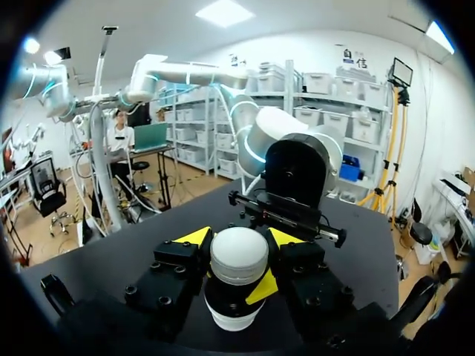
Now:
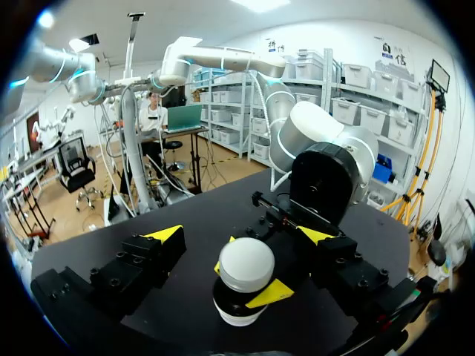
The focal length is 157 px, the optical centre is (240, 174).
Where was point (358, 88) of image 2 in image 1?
[319, 95]
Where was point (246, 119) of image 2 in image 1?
[211, 135]
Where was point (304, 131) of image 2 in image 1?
[271, 134]
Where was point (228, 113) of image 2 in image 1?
[192, 131]
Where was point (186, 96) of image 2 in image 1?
[151, 115]
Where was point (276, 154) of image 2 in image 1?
[245, 160]
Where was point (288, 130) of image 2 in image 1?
[255, 135]
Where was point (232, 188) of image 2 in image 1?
[204, 201]
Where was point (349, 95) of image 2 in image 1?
[311, 103]
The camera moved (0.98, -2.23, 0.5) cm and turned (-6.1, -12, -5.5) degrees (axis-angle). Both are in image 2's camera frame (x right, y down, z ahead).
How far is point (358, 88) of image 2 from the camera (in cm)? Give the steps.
Match in image 1: (319, 95)
Lens distortion: too large to triangulate
Estimated depth ≈ 104.6 cm
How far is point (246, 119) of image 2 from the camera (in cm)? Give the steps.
Match in image 1: (211, 135)
Lens distortion: small
Without the rotation = (211, 135) rotated by (6.1, 12, 5.5) degrees = (249, 116)
Disparity in x = 249 - 246 = 3 px, too small to triangulate
Estimated depth ≈ 251.3 cm
